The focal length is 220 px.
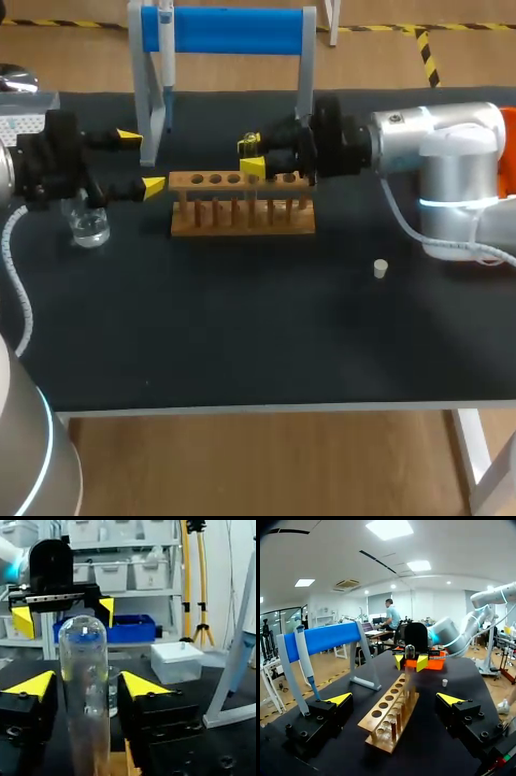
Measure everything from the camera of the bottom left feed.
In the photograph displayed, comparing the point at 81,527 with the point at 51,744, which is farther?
the point at 81,527

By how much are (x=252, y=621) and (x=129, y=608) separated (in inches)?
83.08

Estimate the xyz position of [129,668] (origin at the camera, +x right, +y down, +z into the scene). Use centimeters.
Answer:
(0.4, 5.8, 61.6)

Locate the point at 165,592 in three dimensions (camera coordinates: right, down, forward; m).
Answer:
(0.320, -0.442, 1.731)

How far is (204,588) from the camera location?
1.901 meters

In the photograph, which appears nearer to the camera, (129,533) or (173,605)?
(129,533)

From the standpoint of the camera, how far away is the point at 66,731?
332 millimetres

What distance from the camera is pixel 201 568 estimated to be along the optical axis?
185.7 cm

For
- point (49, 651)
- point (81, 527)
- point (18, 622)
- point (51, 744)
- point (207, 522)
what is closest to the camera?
point (18, 622)

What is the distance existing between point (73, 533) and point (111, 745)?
1721 mm

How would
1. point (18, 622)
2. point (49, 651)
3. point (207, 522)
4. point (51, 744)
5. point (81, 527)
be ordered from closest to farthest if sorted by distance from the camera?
point (18, 622) < point (51, 744) < point (81, 527) < point (49, 651) < point (207, 522)

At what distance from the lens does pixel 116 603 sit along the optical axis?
2280mm

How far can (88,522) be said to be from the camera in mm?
1535

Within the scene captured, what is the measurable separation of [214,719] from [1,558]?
492 millimetres

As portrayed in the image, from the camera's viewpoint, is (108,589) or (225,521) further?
(225,521)

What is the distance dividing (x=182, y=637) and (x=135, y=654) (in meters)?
0.585

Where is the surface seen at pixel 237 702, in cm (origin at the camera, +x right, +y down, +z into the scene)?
(21.8, 11.9, 38.7)

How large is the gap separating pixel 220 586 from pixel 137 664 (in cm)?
208.8

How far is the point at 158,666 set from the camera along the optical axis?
53.4 centimetres

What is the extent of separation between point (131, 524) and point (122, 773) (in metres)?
1.814

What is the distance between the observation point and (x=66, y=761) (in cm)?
26.2

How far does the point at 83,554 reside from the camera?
1986 mm

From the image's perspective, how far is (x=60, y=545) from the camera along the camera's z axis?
0.919 ft
